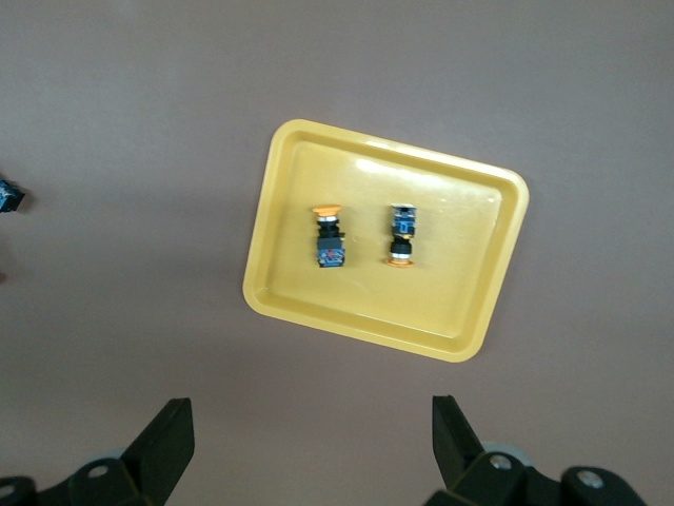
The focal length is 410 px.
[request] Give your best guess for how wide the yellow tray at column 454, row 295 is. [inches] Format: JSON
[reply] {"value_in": 13.2}
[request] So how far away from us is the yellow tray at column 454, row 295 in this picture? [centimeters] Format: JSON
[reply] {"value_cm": 56.5}
